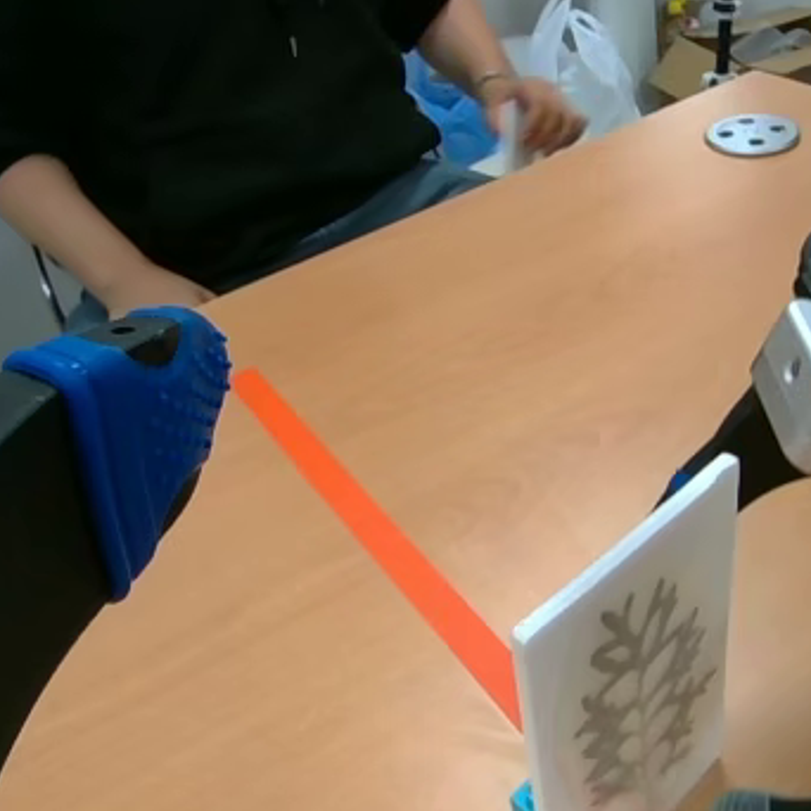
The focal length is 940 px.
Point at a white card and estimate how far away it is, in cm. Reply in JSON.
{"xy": [624, 653], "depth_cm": 27.3}
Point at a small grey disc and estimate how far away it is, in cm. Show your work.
Pixel: (745, 136)
Opposite edges: (707, 136), (800, 136)
Size in pixels = 800 - 707 = 93 px
Real size: about 7.5 cm
Depth = focal length * real size / size in pixels = 940 * 7.5 / 93 = 75.8 cm
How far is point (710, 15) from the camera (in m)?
2.415
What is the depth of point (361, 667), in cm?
40.4
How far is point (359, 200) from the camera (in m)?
0.990
